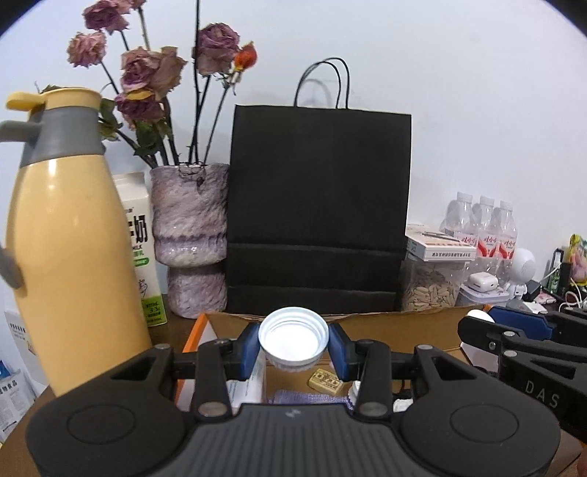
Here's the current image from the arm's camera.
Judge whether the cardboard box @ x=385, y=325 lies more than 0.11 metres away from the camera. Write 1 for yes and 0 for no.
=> 1
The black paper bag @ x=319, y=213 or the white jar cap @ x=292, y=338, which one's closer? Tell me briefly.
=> Going with the white jar cap.
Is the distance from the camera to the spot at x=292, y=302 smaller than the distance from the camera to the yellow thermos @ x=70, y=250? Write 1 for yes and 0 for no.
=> 0
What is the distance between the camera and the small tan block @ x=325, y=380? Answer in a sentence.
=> That's 0.257 metres.
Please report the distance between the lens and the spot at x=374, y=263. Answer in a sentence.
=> I'd estimate 0.381 metres.
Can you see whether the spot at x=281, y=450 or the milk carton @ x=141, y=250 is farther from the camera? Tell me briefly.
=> Looks like the milk carton @ x=141, y=250.
